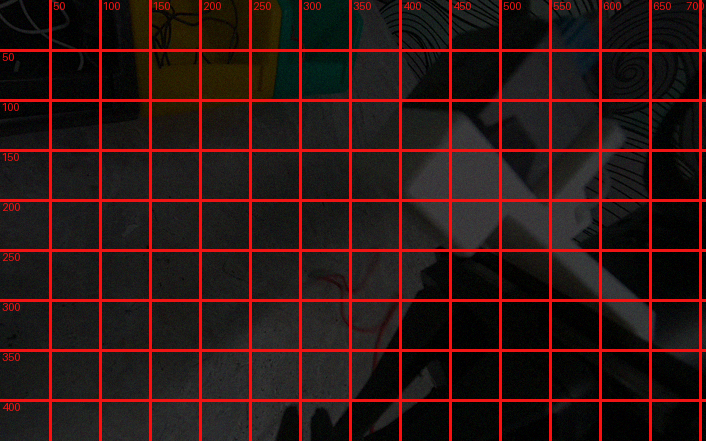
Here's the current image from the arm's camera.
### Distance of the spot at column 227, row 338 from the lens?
approximately 0.226m

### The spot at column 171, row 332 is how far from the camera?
approximately 0.201m

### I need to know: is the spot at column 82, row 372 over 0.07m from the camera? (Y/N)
Y

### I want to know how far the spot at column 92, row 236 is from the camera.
approximately 0.186m

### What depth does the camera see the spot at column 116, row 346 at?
approximately 0.177m

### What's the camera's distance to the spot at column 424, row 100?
approximately 0.089m

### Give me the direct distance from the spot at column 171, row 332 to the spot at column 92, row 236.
approximately 0.074m

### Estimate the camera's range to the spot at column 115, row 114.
approximately 0.191m

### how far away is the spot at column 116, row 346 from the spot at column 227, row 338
approximately 0.070m

